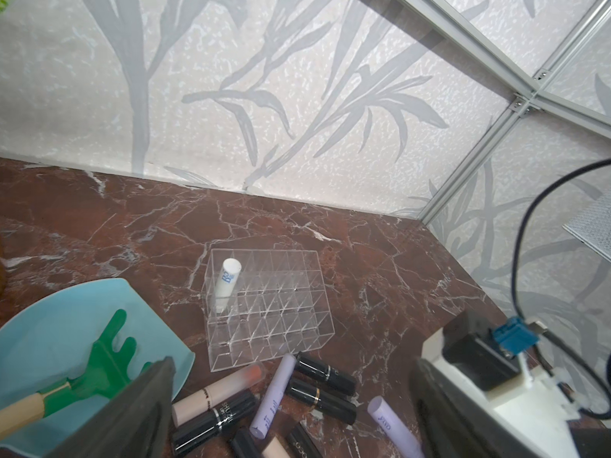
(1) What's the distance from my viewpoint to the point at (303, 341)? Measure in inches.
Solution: 13.2 inches
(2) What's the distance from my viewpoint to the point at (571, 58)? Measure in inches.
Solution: 24.0 inches
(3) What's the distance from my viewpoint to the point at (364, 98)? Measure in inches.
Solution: 20.9 inches
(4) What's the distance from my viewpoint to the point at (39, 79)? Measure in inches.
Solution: 12.6 inches
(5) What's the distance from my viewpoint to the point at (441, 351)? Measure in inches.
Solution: 6.5 inches
